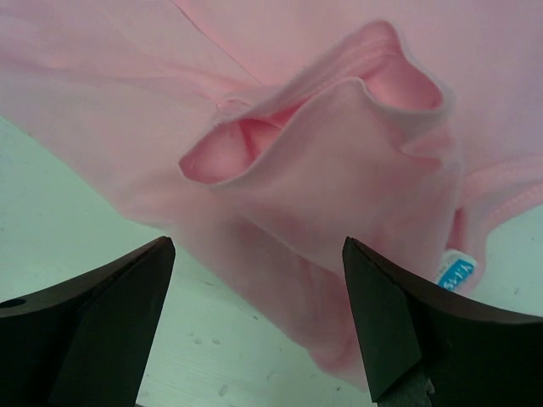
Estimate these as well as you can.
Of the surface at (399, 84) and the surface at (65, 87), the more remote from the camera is the surface at (65, 87).
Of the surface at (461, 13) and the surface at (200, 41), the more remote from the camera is the surface at (200, 41).
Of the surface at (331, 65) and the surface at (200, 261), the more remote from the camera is the surface at (200, 261).
